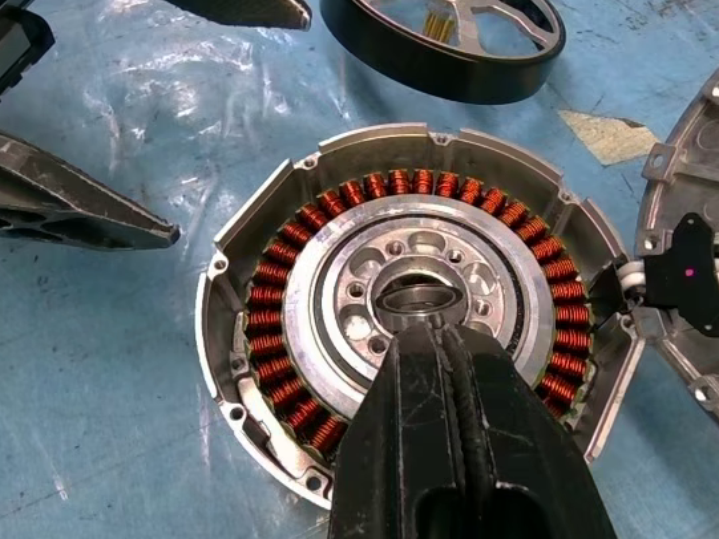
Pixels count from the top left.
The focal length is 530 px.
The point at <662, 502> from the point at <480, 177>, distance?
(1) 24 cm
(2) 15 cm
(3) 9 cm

3

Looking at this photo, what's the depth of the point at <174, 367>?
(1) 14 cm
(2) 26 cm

1

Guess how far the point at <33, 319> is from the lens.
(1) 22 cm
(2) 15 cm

2

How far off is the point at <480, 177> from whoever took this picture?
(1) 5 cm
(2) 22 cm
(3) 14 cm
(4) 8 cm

3

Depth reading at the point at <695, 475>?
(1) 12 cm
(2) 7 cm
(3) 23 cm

1

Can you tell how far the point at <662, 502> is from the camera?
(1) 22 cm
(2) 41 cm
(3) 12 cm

3

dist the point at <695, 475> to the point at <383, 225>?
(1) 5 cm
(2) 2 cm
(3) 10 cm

3

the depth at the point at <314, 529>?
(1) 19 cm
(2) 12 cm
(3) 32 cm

2

